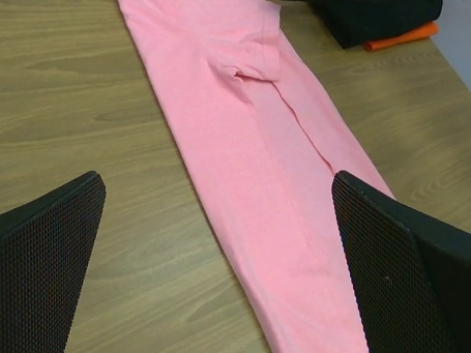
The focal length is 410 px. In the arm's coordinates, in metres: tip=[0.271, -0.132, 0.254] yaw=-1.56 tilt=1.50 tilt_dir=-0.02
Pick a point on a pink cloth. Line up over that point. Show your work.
Pink cloth: at (263, 139)
Where the gripper would land: (109, 304)
Error right in the image ~ 0.150 m
Error up in the image ~ 0.198 m
Image right, in the arm's axes = (cos(yaw), sin(yaw)) = (cos(-1.56), sin(-1.56)) = (0.011, -1.000)
Image up, in the arm's axes = (-sin(yaw), cos(yaw)) = (1.000, 0.011)
Move = error right * image right + error up * image up = 0.150 * (0.011, -1.000) + 0.198 * (1.000, 0.011) = (0.200, -0.148) m
Target = tip + move = (0.271, -0.132) + (0.200, -0.148) = (0.471, -0.280) m
Distance to move = sqrt(0.200**2 + (-0.148)**2) = 0.249 m
Lined up already (within 0.02 m)? 0.249 >= 0.02, so no
